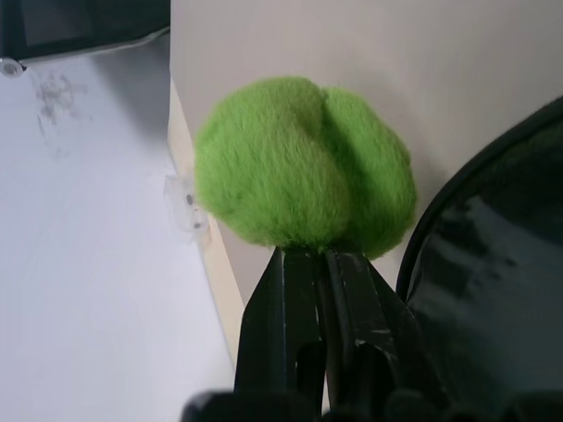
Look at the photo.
Estimate depth: the green pompom at (x=301, y=163). Roughly is fine. 85 millimetres.
Please give distance of the green pompom at (x=301, y=163) from the spot at pixel (x=240, y=366). Roughly is fine. 46 millimetres.
Can you tell how far the spot at pixel (x=550, y=19) is from the camera? Roughly is fine. 102 millimetres.
